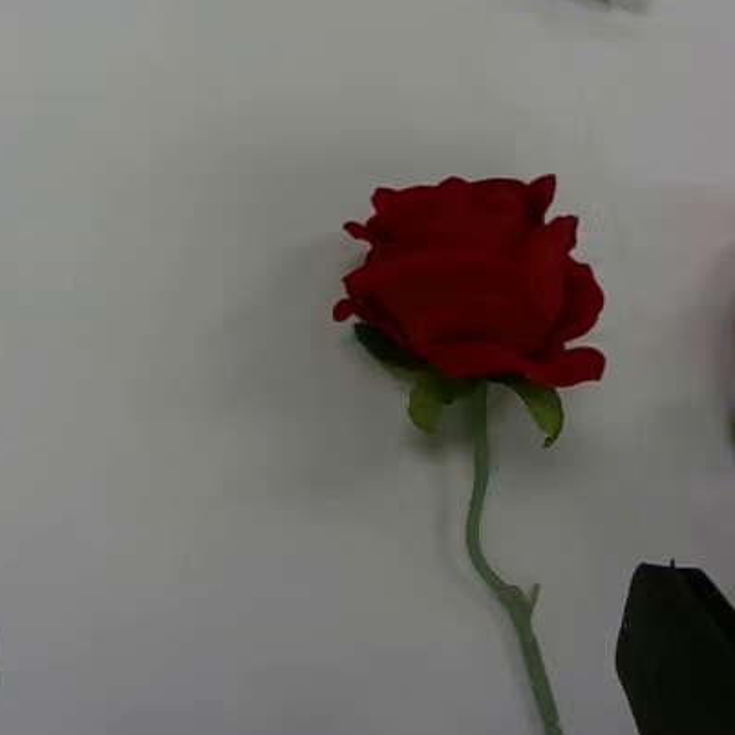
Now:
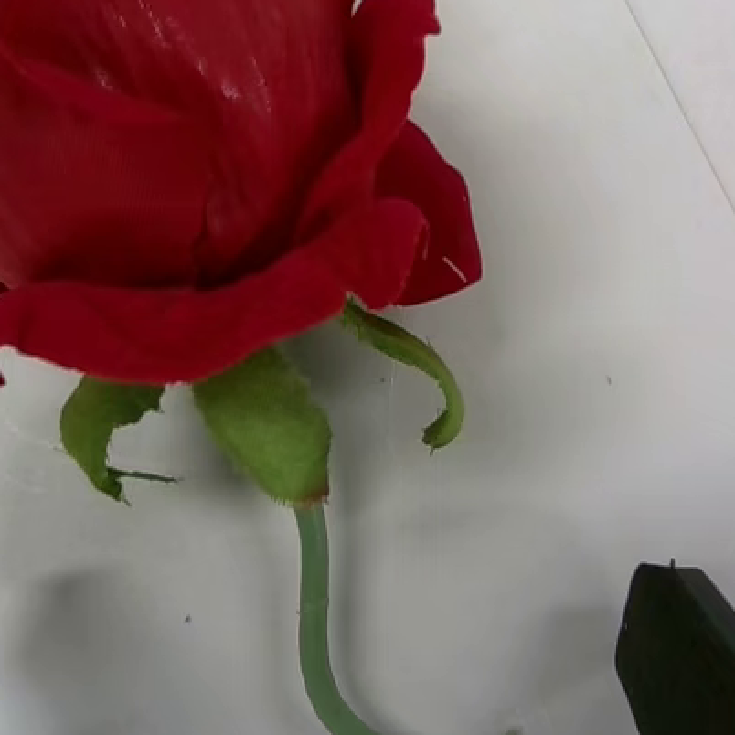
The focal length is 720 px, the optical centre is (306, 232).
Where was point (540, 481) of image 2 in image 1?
[562, 478]
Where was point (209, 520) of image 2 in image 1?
[421, 464]
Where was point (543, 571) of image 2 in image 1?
[558, 517]
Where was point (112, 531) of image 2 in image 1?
[376, 460]
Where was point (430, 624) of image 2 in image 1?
[509, 530]
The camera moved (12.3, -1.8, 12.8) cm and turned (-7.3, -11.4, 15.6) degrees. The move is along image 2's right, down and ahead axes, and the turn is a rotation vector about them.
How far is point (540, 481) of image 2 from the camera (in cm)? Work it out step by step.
Same point in image 1: (562, 478)
Lens distortion: small
With the camera's turn undone = (562, 478) rotated by (7.3, 11.4, -15.6) degrees = (777, 298)
Shift in x = 777 − 540 = 237 px
Pixels from centre = 777 − 306 = 471 px
Depth = (focal length × move right − pixels from centre × move ahead) / shift = (720 × 12.3 − 471 × 12.8) / 237 = (8856 − 6028.8) / 237 = 2827.2 / 237 = 11.9 cm
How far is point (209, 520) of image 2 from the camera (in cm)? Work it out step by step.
Same point in image 1: (421, 464)
Lens distortion: small
With the camera's turn undone = (421, 464) rotated by (7.3, 11.4, -15.6) degrees = (616, 318)
Shift in x = 616 − 209 = 407 px
Pixels from centre = 616 − 306 = 310 px
Depth = (focal length × move right − pixels from centre × move ahead) / shift = (720 × 12.3 − 310 × 12.8) / 407 = (8856 − 3968) / 407 = 4888 / 407 = 12.0 cm
